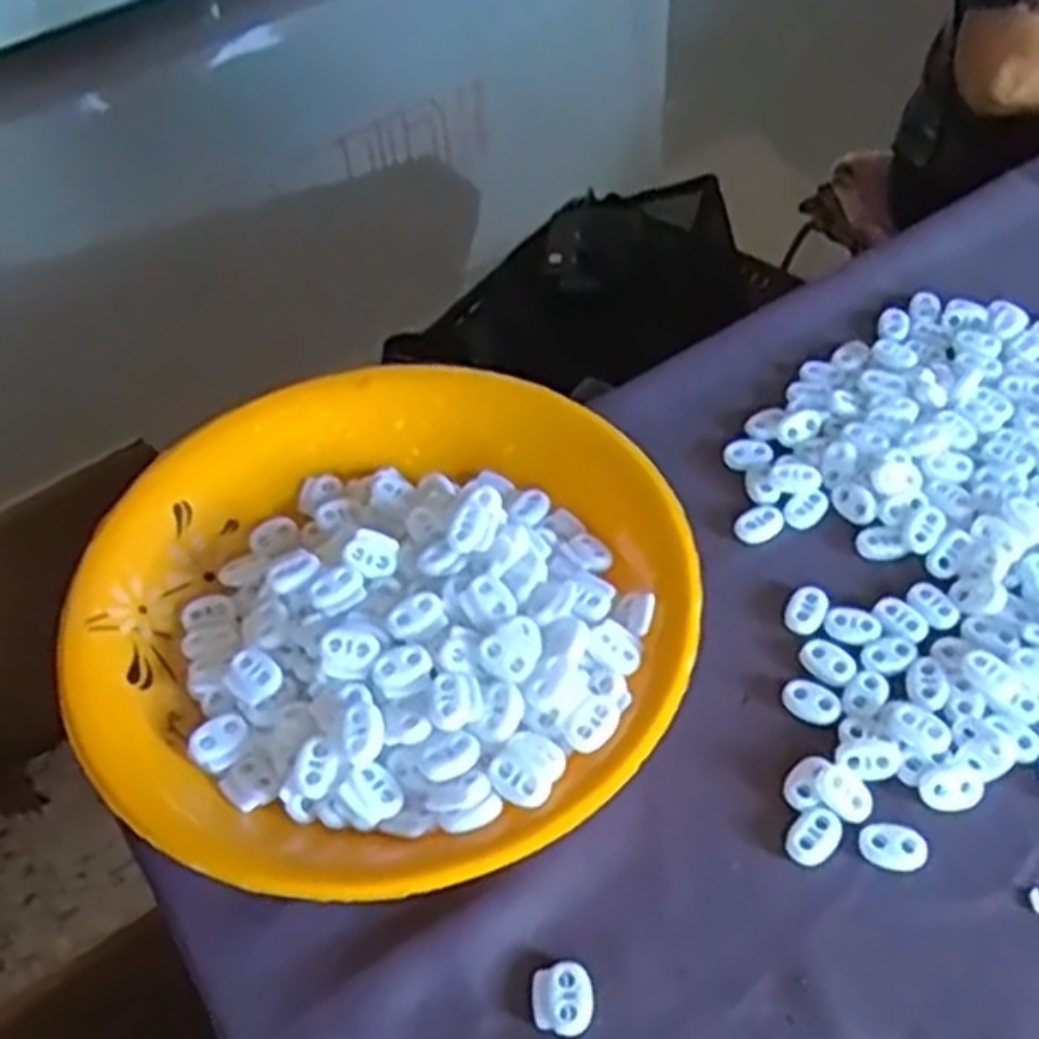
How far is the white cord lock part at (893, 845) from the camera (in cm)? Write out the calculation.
Edges: (858, 842), (928, 853)
Actual span: about 2.5 cm
Apparent span = sqrt((928 - 858)^2 + (853 - 842)^2) = 71 px
Focal length: about 1060 px
Distance from the camera = focal length * actual span / apparent span = 1060 * 2.5 / 71 = 37.3 cm
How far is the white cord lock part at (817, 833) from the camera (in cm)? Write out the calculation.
Edges: (832, 812), (794, 862)
Actual span: about 2.2 cm
Apparent span = sqrt((832 - 794)^2 + (862 - 812)^2) = 63 px
Distance from the camera = focal length * actual span / apparent span = 1060 * 2.2 / 63 = 37.0 cm
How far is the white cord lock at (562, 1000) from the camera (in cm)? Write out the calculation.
Edges: (565, 960), (565, 1038)
Actual span: about 2.6 cm
Apparent span = 1038 - 960 = 78 px
Distance from the camera = focal length * actual span / apparent span = 1060 * 2.6 / 78 = 35.3 cm
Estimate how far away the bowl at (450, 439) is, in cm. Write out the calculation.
Edges: (60, 631), (700, 631)
Actual span: about 25.8 cm
Apparent span = 700 - 60 = 640 px
Distance from the camera = focal length * actual span / apparent span = 1060 * 25.8 / 640 = 42.7 cm
